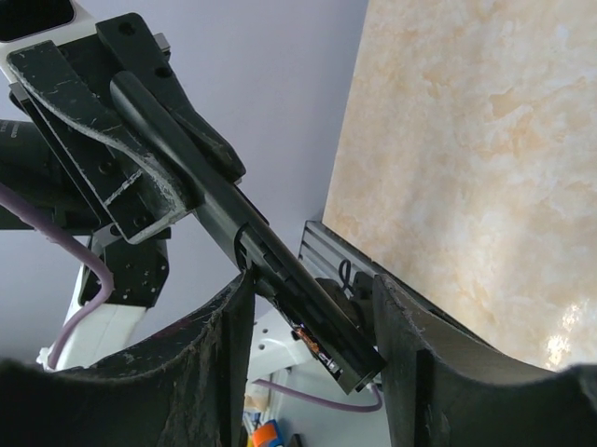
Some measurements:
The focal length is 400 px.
depth from camera for pixel (537, 360)
Roughly is fine.
14 inches
How far apart are pixel (124, 307) and pixel (581, 320) in real space, point to point? Roughly is fine.
15 inches
closest to cam between pixel (552, 28) and pixel (449, 231)?
pixel (552, 28)
Which of the two, pixel (408, 116) or pixel (369, 358), is further from the camera?
pixel (408, 116)
Range to pixel (581, 320)? Roughly is fine.
13 inches
Camera distance of pixel (124, 307)? Roughly is fine.
13 inches
